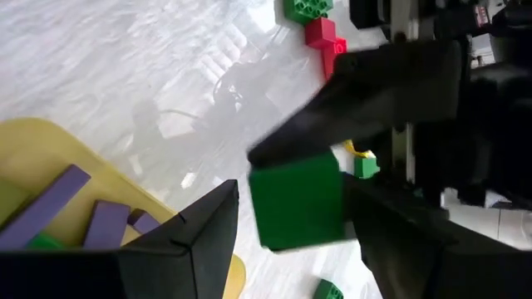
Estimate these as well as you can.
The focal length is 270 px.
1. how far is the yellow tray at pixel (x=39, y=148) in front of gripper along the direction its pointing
84 mm
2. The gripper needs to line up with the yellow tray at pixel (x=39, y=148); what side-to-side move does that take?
173 mm left
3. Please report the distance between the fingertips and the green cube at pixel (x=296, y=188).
10 mm
